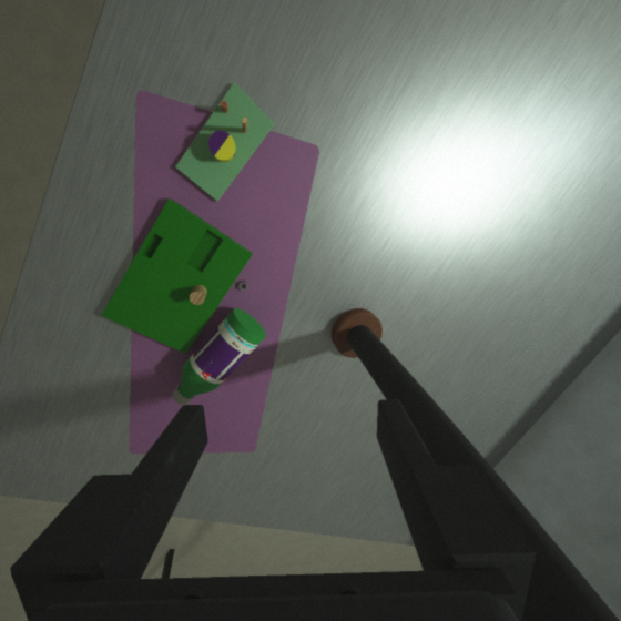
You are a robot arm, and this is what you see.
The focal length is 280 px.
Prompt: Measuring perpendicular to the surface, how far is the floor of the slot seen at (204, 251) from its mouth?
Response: 0.9 centimetres

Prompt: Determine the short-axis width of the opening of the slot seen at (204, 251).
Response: 2.4 centimetres

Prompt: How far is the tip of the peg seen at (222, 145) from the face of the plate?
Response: 2.4 centimetres

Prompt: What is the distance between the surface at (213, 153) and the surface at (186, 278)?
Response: 16.5 centimetres

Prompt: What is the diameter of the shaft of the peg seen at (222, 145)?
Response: 3.0 centimetres

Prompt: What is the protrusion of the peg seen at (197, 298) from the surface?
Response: 3.0 centimetres

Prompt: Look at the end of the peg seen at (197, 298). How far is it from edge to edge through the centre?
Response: 1.9 centimetres

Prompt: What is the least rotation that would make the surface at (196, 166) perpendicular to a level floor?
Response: 90 deg

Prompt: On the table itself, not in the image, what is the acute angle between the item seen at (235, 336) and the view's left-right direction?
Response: 45 deg

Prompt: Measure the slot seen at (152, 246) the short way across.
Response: 1.1 centimetres

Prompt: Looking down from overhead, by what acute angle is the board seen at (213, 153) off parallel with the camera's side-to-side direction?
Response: 48 deg

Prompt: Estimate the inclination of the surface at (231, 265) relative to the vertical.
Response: 90 deg

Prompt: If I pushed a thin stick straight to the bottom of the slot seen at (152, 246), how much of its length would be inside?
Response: 1.0 centimetres

